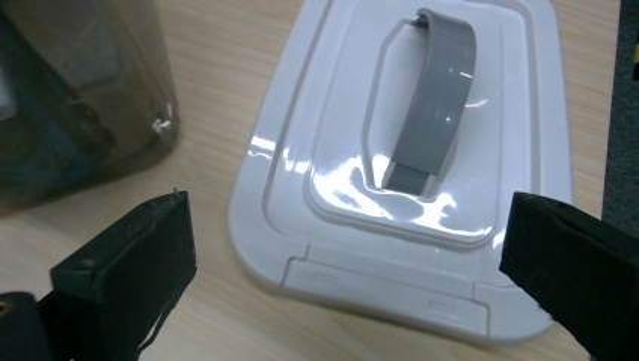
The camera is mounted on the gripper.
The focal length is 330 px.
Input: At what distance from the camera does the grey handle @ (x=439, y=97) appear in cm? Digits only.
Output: 15.4
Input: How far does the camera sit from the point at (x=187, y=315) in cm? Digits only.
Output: 15.7
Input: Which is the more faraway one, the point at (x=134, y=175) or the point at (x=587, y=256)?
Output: point at (x=134, y=175)
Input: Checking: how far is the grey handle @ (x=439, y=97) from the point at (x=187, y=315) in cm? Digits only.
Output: 15.9
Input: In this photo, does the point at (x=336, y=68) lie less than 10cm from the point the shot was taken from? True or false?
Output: false
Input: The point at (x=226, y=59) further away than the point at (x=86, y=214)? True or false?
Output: true
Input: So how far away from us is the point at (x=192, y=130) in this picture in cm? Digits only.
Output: 19.9
